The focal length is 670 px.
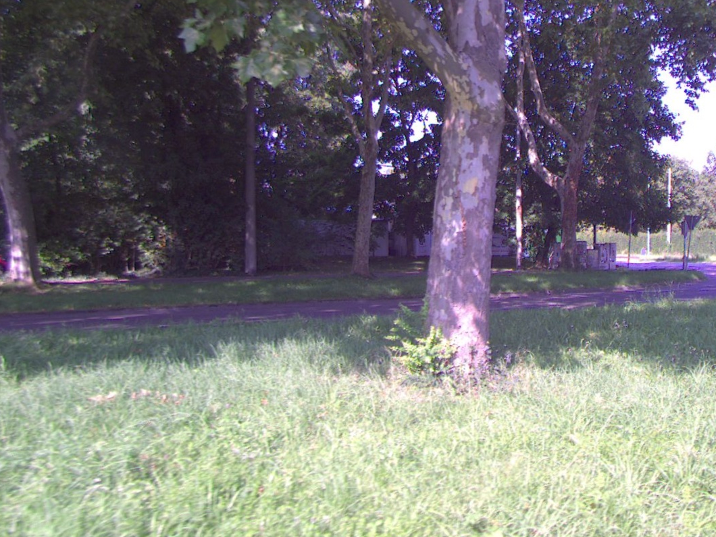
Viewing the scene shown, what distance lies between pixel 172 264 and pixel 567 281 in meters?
14.8

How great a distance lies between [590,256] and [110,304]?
2539 centimetres

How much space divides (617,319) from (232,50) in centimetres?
663

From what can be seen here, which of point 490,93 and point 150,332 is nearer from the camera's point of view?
point 490,93

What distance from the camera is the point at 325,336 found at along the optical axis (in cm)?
800

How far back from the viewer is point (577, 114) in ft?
106

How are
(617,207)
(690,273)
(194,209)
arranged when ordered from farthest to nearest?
(617,207) → (690,273) → (194,209)

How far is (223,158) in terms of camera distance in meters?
28.5

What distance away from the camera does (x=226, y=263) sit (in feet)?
91.6

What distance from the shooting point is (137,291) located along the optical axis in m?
18.3

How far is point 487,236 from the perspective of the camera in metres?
5.83

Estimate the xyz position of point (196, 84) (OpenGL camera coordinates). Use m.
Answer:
(-5.76, 6.53, -25.68)

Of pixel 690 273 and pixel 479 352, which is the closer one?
pixel 479 352

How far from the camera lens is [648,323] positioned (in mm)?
8733

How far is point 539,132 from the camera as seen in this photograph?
113ft

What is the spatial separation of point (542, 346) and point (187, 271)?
2105 cm

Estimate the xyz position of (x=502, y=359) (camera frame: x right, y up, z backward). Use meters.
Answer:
(1.45, -0.88, -6.57)

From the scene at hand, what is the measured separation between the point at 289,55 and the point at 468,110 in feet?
6.27

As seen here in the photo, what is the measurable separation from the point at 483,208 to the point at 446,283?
72 cm

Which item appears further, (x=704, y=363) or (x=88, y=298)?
(x=88, y=298)

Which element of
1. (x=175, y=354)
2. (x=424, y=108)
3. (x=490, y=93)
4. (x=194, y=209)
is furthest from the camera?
(x=424, y=108)

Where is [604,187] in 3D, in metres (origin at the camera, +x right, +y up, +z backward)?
(12.04, 3.80, -30.95)

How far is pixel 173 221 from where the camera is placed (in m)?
26.6
